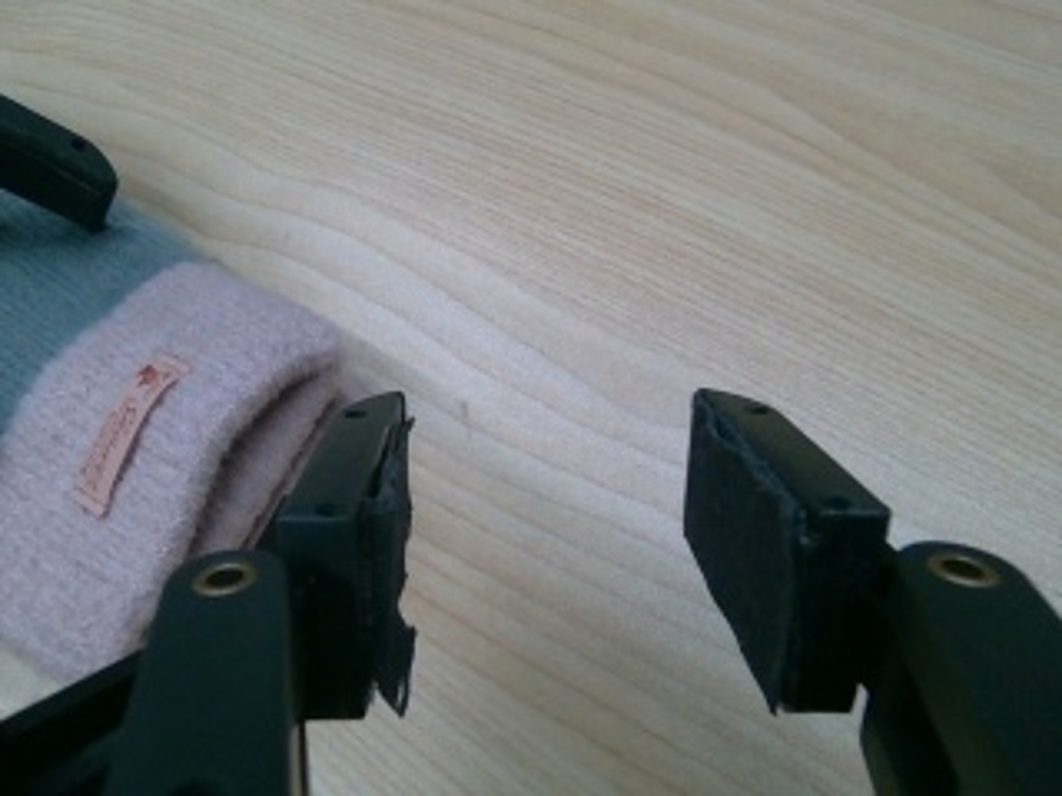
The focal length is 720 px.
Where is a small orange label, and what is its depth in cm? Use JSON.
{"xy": [157, 376], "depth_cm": 13.6}
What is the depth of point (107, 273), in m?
0.174
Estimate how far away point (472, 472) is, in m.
0.163
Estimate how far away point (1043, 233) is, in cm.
17.8
